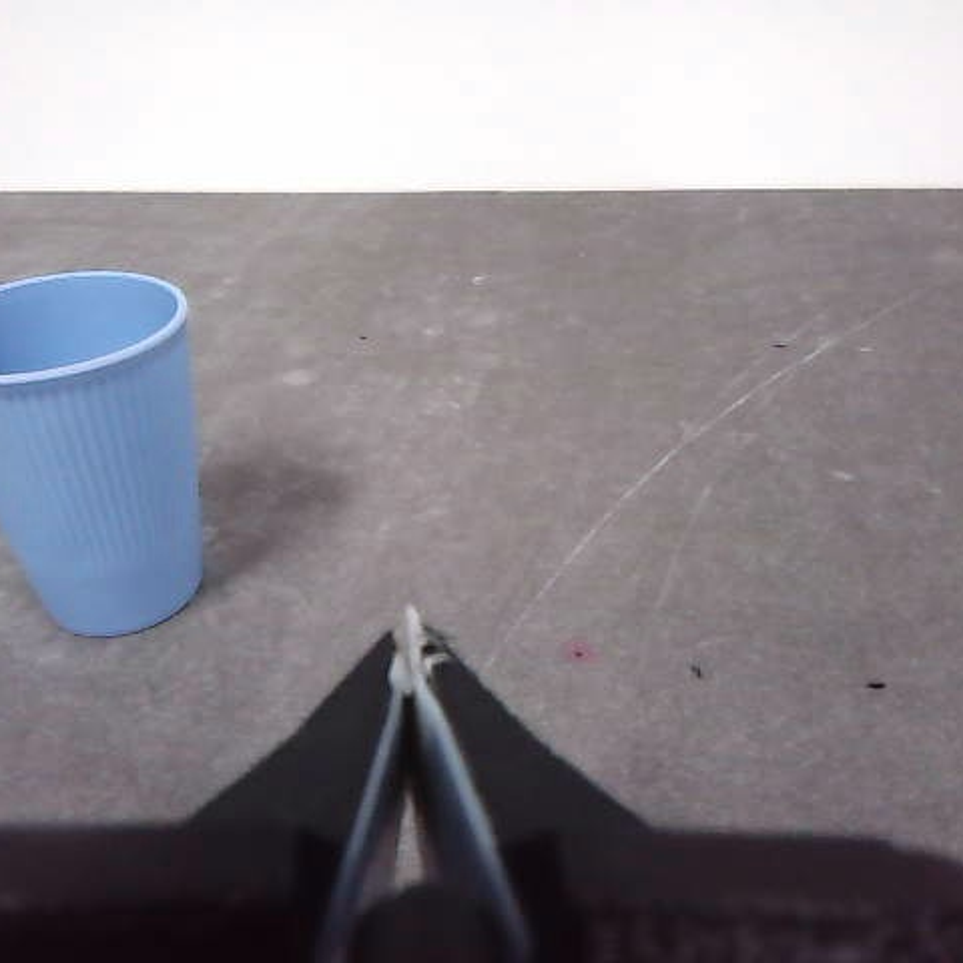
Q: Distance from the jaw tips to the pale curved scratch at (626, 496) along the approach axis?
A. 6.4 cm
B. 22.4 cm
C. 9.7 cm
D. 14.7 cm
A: B
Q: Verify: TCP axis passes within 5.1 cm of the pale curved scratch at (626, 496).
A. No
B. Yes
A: A
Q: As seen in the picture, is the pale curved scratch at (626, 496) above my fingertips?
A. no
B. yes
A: B
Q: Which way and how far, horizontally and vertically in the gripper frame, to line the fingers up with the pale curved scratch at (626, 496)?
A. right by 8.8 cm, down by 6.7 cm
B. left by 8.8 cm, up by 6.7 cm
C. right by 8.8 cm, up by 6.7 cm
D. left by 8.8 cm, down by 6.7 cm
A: A
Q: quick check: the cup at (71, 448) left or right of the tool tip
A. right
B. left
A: B
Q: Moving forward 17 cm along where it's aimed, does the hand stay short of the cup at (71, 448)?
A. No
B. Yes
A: A
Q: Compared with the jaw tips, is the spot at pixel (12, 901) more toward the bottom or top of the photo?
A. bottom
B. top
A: A
